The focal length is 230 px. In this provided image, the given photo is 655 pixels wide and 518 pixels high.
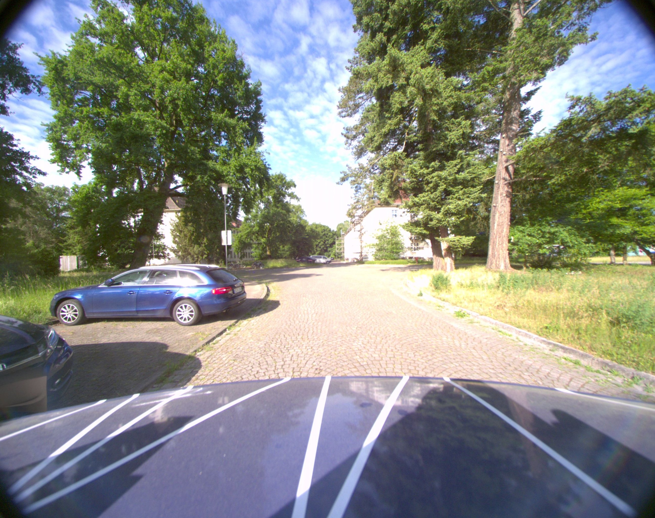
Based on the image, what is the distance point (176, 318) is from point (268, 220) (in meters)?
48.9

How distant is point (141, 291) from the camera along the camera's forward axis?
5482 millimetres

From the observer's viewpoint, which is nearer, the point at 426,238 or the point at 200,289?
the point at 200,289

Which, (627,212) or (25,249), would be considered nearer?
(627,212)

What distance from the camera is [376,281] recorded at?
49.3 feet

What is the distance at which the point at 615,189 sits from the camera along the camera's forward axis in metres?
17.9

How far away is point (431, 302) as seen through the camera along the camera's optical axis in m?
8.15

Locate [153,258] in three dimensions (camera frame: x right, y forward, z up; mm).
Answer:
(-30774, 40456, 605)

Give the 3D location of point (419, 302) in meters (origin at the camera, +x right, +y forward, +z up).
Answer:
(3.35, 8.49, -1.51)

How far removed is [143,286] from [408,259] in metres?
38.8

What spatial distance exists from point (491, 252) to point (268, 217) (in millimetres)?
46669

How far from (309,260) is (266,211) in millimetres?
20594

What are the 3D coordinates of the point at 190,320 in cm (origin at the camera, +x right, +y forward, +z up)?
(-323, 538, -138)

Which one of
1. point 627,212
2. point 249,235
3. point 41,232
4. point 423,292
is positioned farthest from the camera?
point 41,232

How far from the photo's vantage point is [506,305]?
6.13m

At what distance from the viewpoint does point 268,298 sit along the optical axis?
406 inches

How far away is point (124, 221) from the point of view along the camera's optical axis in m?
16.9

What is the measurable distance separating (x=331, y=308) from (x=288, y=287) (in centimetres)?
600

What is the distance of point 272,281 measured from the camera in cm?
1632

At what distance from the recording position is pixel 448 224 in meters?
12.1

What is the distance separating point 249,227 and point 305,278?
44.4 meters

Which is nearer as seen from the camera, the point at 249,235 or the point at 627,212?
the point at 627,212

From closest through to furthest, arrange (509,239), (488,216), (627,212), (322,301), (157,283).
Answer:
1. (157,283)
2. (322,301)
3. (509,239)
4. (488,216)
5. (627,212)
